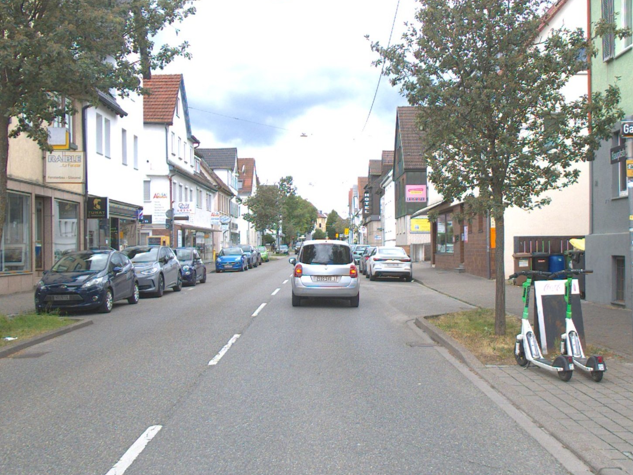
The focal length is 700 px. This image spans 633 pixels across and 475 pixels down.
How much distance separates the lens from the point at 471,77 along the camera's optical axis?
11.1 meters

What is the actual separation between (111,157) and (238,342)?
21393mm

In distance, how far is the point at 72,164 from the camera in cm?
2361

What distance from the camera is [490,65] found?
11.4 metres

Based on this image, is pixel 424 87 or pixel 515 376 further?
pixel 424 87

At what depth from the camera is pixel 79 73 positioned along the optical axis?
34.6 ft

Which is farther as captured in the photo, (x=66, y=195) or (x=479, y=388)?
(x=66, y=195)

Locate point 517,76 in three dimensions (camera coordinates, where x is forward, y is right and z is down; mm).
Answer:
(10834, 3114, -2377)

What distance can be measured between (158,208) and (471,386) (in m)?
37.2

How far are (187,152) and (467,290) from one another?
30.2m

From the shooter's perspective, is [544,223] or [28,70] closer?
[28,70]

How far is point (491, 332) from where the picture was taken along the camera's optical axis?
39.8 feet

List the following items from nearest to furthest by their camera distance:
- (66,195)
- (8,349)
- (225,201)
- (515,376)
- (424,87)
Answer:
(515,376) → (8,349) → (424,87) → (66,195) → (225,201)

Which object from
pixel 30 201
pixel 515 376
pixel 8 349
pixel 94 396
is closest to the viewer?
pixel 94 396

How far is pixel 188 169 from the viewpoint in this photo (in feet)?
161

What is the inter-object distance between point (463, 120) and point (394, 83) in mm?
1348

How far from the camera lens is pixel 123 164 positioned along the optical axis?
106 feet

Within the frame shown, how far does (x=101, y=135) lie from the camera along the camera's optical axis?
29509mm

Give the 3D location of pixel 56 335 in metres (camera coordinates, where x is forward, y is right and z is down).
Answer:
(12.36, -4.53, 1.62)

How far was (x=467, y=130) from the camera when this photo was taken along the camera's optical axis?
12240 millimetres

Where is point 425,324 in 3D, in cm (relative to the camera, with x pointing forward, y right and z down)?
(1309, 205, 155)

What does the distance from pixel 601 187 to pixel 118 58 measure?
1121 centimetres

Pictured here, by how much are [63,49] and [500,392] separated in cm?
769
